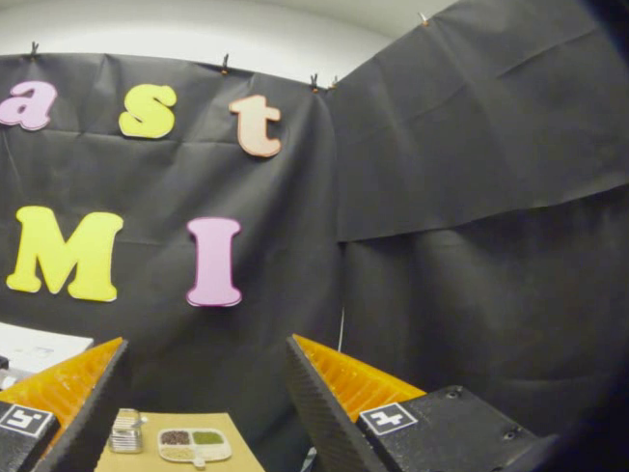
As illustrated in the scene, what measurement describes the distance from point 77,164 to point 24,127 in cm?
26.0

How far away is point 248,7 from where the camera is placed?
5.216ft

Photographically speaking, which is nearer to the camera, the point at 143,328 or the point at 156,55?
the point at 143,328

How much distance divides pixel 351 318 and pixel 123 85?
1.20m

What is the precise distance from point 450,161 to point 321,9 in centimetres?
204.6

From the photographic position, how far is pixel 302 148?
110.6 centimetres

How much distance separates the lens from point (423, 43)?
77.1 centimetres

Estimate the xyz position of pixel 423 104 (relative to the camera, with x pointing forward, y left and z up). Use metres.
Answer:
(0.813, -0.365, 0.413)

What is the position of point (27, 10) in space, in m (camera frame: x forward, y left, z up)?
(0.766, 1.564, 1.695)

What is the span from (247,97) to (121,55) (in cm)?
52.7

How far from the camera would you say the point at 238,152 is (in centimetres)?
97.6

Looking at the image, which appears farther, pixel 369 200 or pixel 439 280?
pixel 369 200

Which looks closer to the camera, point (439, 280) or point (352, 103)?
point (439, 280)

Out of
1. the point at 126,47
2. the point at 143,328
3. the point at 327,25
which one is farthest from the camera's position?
the point at 327,25

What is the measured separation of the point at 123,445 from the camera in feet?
1.35

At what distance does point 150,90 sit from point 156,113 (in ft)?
0.38

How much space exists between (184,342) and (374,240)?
0.68 m

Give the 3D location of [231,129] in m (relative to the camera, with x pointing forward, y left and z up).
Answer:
(0.978, 0.267, 0.415)

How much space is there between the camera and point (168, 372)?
0.75 metres

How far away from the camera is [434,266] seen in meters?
0.79

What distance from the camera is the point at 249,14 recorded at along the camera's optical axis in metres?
1.57

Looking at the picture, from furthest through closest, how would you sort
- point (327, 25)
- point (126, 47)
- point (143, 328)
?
point (327, 25), point (126, 47), point (143, 328)

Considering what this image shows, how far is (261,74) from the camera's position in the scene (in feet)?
3.67
